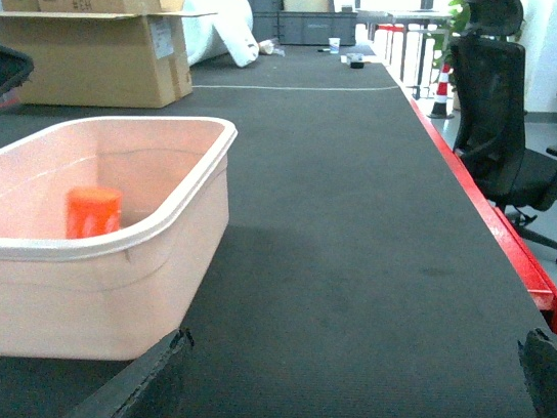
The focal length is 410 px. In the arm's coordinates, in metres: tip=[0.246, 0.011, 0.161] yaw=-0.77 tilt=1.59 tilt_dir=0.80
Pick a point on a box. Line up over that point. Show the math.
Box: at (99, 297)
Going straight down, the gripper lands: below the picture
Gap right in the picture ≈ -0.175 m
Gap up in the picture ≈ 0.173 m
Picture right, in the arm's axes = (cos(yaw), sin(yaw)) = (cos(-0.77), sin(-0.77)) = (0.718, -0.696)
Picture up, in the arm's axes = (-sin(yaw), cos(yaw)) = (0.696, 0.718)
Move = gap right · picture right + gap up · picture up = -0.175 · (0.718, -0.696) + 0.173 · (0.696, 0.718) = (-0.005, 0.246) m
New position = tip + move = (0.246, 0.011) + (-0.005, 0.246) = (0.241, 0.257) m
Length of the move = √((-0.005)² + 0.246²) = 0.246 m
Already lined up (within 0.02 m)? 0.246 ≥ 0.02, so no
